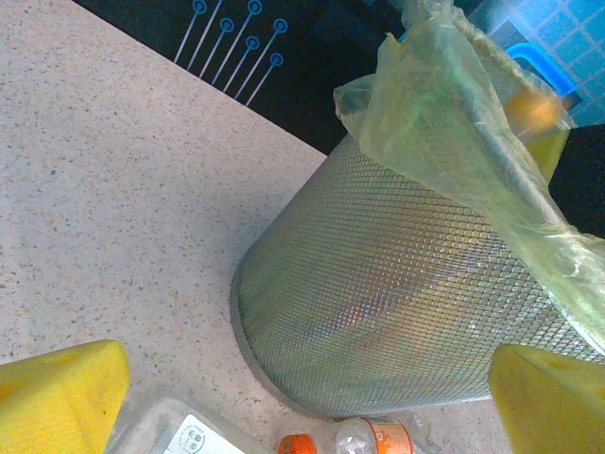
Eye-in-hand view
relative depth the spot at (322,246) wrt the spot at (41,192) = -5.8cm
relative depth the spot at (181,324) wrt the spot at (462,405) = -16.2cm
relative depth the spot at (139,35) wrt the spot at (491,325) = 29.2cm
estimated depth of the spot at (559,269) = 13.8cm
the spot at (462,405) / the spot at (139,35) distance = 64.2cm
